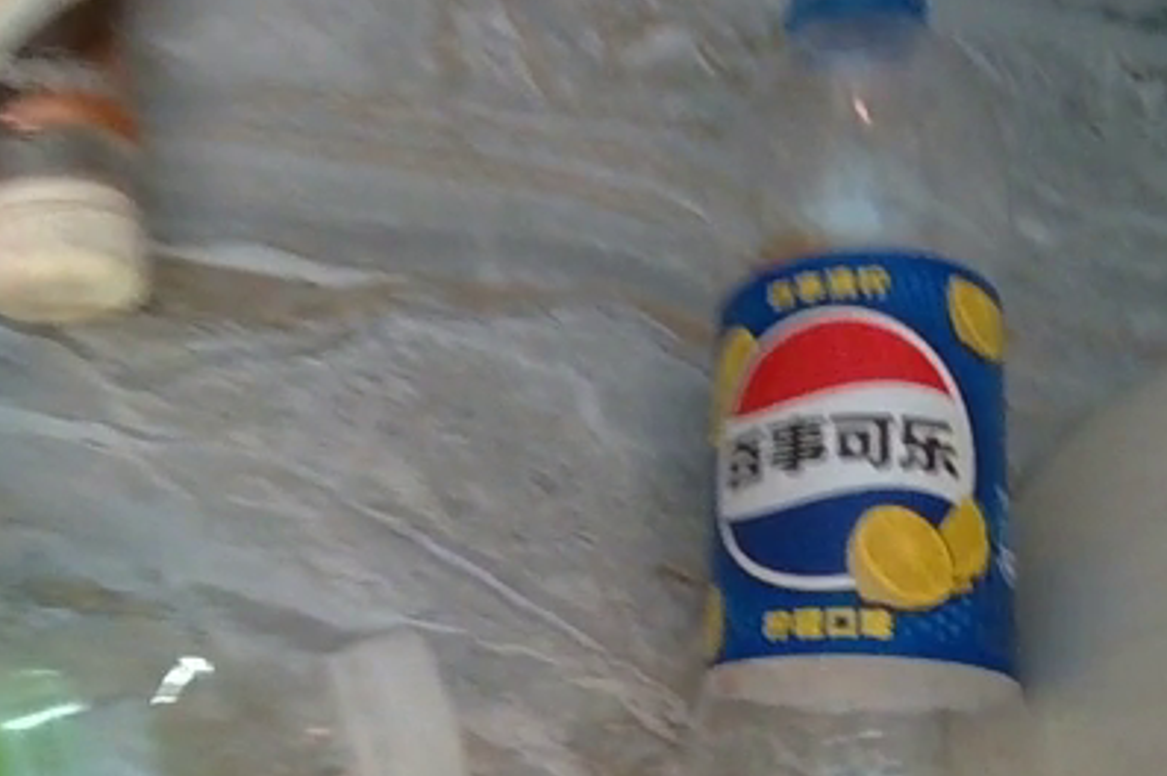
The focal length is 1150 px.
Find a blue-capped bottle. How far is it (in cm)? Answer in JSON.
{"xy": [862, 598], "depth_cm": 19.2}
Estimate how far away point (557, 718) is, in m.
0.235
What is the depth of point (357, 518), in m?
0.239
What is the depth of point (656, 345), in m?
0.265
